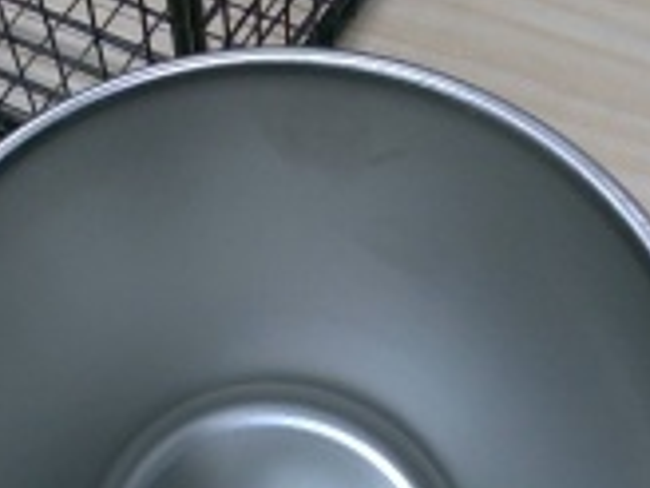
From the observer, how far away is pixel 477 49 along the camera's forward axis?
24.4cm

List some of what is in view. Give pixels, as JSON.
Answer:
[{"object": "cup", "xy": [283, 450]}]

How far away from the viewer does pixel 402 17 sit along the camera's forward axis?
25.0 cm

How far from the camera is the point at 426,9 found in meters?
0.25

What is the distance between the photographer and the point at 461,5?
253 mm

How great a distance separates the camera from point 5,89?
23.1 centimetres

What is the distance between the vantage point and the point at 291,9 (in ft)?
0.81
